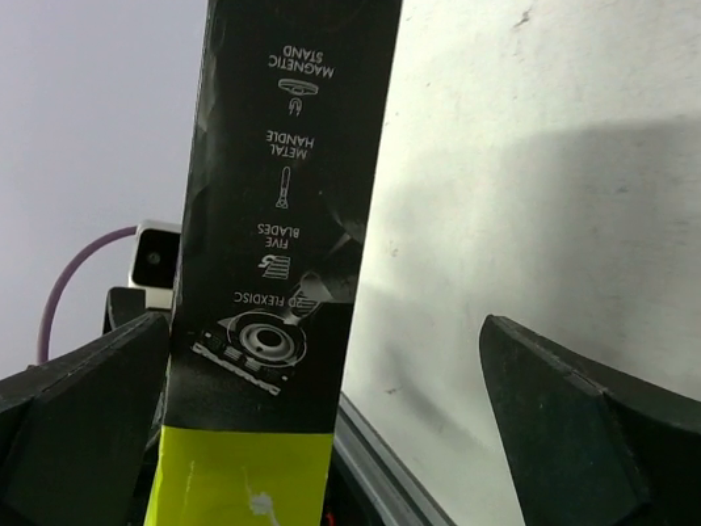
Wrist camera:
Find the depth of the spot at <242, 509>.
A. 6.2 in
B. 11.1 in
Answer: A
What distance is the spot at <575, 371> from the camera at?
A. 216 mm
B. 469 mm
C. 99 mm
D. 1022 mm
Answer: C
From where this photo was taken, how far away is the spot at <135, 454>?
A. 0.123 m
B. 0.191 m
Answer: A
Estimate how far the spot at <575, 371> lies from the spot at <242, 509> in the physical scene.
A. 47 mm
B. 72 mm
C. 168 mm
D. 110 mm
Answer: D
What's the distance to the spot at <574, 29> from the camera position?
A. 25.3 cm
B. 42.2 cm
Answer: A
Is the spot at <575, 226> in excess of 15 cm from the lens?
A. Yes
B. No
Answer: A
